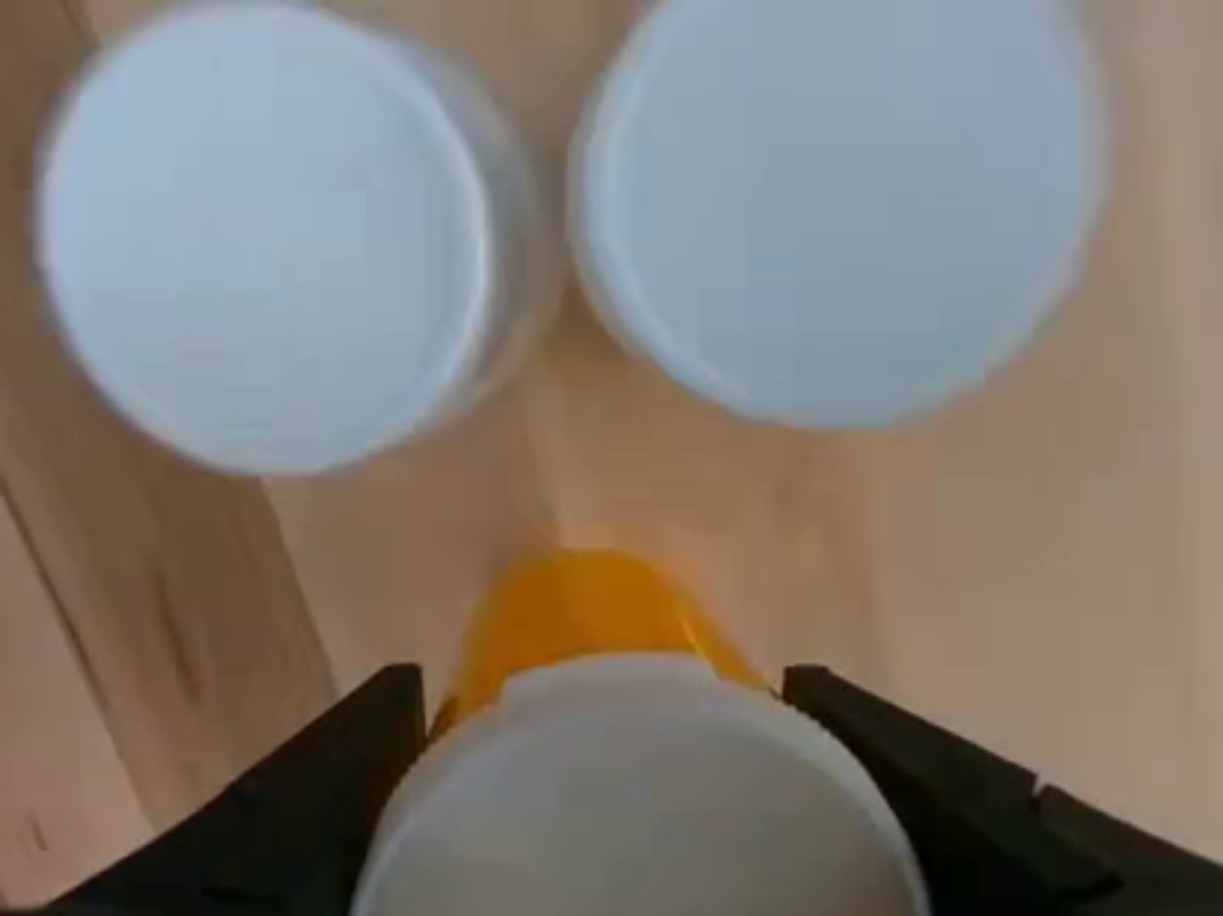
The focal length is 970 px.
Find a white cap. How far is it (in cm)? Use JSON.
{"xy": [843, 147], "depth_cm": 6.6}
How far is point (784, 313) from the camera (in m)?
0.070
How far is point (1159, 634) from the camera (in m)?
0.147
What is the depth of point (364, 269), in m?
0.073
